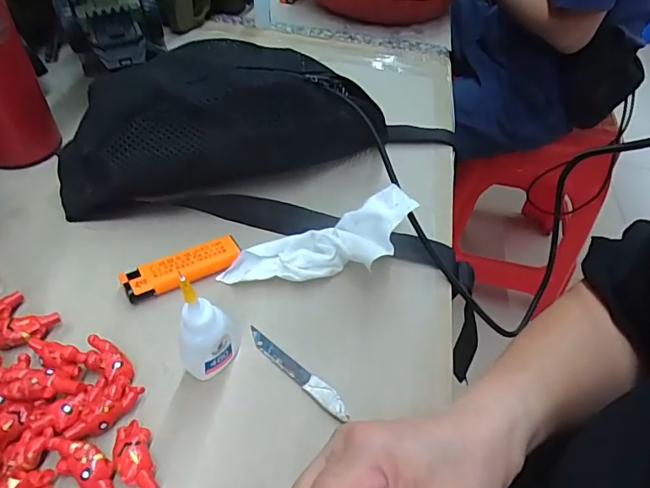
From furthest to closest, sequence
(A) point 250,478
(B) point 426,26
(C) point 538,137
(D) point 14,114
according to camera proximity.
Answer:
(C) point 538,137
(B) point 426,26
(D) point 14,114
(A) point 250,478

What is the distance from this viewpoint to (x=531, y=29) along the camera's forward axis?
0.788 meters

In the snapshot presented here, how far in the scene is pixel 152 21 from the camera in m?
0.427

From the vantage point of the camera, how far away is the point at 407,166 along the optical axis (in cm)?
46.8

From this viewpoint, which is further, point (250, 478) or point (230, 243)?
point (230, 243)

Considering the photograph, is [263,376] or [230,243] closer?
[263,376]

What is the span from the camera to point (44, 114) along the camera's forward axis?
42.3cm

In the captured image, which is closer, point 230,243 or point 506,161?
point 230,243

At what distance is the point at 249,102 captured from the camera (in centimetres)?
35.1

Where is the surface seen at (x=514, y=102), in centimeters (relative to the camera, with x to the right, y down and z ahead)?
(32.9, -24.6, 84.3)

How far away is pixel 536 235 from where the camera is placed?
4.733 ft

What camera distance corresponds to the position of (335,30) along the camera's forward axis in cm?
65.8

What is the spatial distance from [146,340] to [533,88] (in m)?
0.776

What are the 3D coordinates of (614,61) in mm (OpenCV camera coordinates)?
(475, -300, 795)

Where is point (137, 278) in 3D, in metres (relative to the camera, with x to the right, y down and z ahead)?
(-0.123, 0.022, 0.319)

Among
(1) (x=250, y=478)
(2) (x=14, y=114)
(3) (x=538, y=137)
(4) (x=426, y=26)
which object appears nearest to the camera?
(1) (x=250, y=478)

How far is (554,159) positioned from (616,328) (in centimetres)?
75.7

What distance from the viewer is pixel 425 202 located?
46.3 centimetres

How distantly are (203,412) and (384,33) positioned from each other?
568 millimetres

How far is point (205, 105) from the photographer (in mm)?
345

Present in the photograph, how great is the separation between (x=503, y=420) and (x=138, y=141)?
0.293 meters

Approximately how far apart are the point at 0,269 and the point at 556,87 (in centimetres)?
84.0

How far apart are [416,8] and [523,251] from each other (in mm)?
904
